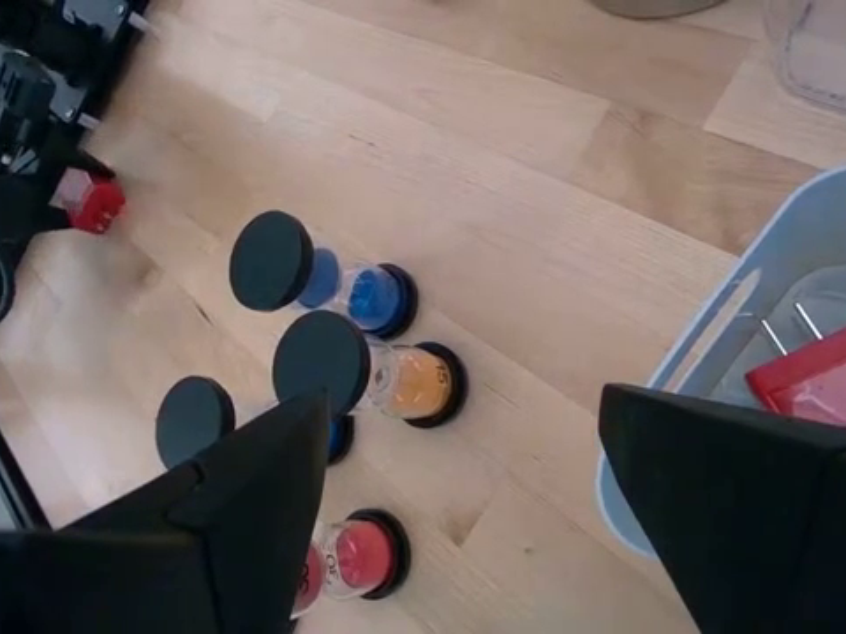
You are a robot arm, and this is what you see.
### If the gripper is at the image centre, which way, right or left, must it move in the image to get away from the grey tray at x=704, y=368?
left

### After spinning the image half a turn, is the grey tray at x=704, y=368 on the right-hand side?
no

